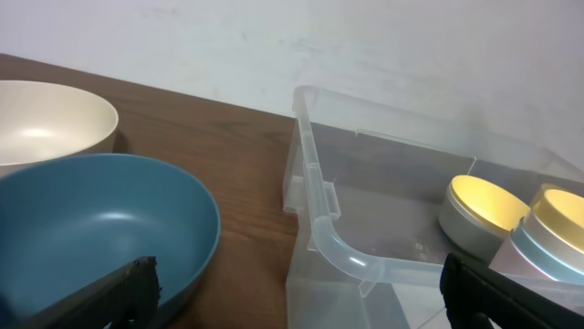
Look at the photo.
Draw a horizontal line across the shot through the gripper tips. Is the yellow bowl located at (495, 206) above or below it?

Above

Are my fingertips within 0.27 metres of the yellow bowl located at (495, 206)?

No

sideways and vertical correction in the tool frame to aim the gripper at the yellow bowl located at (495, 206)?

Right by 0.258 metres; down by 0.141 metres

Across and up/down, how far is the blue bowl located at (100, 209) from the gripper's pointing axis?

Left by 0.187 metres; down by 0.092 metres

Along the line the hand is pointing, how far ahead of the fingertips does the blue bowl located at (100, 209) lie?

0.166 metres

